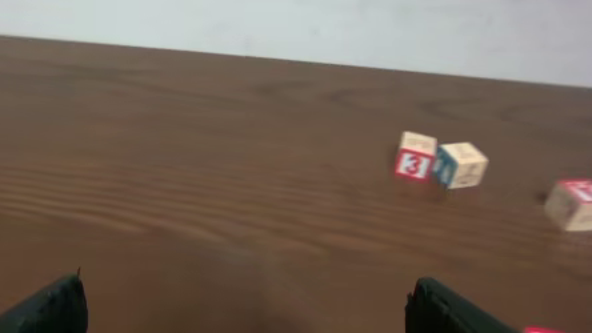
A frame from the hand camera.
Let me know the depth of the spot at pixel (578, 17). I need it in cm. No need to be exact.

Its depth is about 56 centimetres.

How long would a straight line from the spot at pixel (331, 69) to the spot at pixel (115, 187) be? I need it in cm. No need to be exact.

The distance is about 34 centimetres.

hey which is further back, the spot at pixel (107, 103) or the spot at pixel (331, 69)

Farther: the spot at pixel (331, 69)

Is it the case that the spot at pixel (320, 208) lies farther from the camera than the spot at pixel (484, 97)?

Nope

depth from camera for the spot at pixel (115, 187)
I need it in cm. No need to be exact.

Looks like 35 centimetres.

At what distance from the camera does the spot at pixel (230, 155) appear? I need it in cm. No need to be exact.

40 centimetres from the camera.

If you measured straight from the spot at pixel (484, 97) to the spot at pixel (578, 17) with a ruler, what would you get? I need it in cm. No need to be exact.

That's roughly 15 centimetres.

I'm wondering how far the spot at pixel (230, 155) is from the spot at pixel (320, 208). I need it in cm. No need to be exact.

10 centimetres

